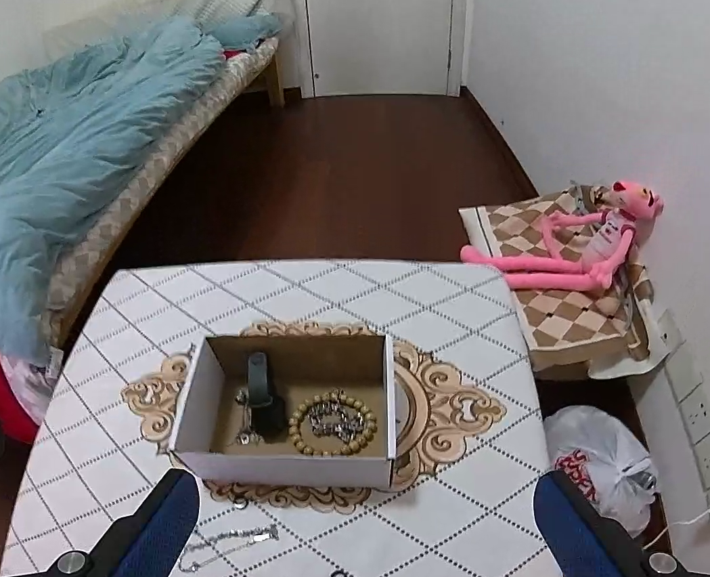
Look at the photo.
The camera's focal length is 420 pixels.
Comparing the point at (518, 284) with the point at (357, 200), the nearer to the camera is the point at (518, 284).
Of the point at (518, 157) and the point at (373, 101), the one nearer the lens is the point at (518, 157).
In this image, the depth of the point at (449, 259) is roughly 125 cm.
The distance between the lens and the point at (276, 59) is 211 cm.
